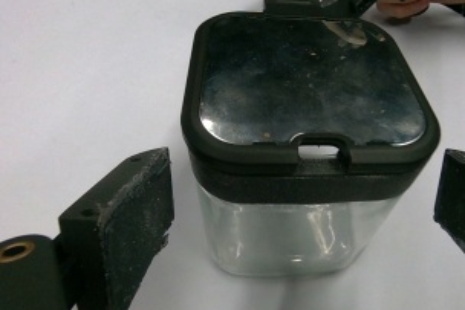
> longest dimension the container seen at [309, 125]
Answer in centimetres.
10.5 centimetres
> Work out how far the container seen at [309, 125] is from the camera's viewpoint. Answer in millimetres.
92 millimetres
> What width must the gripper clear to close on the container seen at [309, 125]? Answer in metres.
0.069 metres
